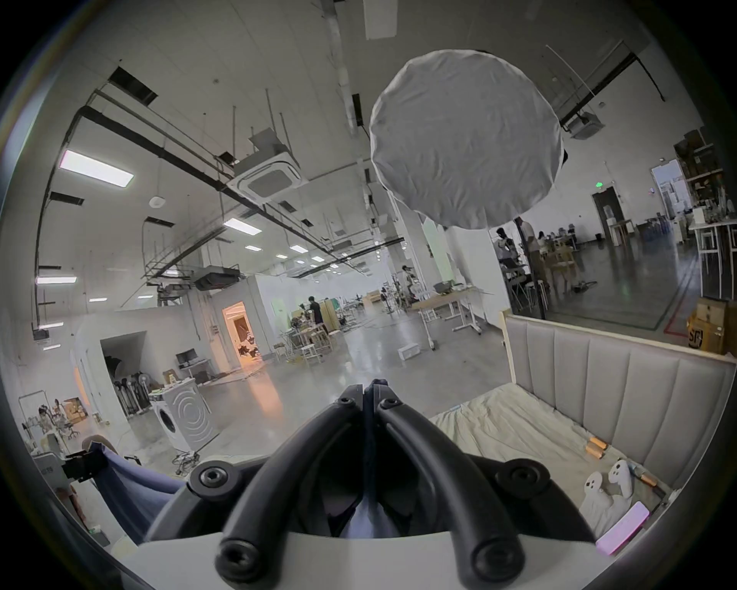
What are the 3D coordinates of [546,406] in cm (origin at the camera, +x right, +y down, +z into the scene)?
(71.2, 44.4, 60.3)

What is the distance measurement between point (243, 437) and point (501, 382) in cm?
288.9

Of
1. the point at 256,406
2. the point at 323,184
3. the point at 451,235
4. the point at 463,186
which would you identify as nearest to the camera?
the point at 463,186

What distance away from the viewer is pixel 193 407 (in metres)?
1.886

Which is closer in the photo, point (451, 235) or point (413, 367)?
point (413, 367)

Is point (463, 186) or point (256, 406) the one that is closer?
point (463, 186)

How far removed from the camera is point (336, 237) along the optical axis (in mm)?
7634

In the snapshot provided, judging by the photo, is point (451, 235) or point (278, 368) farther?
point (278, 368)

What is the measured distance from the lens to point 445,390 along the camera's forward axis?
1.888 m

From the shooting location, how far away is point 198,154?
315.0cm

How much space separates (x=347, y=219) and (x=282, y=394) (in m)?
6.241

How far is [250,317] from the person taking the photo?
6632 millimetres

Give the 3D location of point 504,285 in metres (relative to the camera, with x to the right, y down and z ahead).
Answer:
(1.580, -0.116, 2.215)

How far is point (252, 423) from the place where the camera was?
7.853ft

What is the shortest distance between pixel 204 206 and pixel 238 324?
4028 millimetres

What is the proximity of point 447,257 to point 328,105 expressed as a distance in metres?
4.015

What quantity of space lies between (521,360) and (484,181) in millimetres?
798

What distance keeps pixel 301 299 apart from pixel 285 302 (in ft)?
1.907

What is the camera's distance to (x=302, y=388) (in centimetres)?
336.2

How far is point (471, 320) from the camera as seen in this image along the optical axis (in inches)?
143.41

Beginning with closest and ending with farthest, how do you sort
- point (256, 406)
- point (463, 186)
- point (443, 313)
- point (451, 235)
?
1. point (463, 186)
2. point (256, 406)
3. point (451, 235)
4. point (443, 313)

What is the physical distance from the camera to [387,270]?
7265mm

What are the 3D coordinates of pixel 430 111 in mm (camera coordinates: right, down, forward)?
(228, -683, 601)
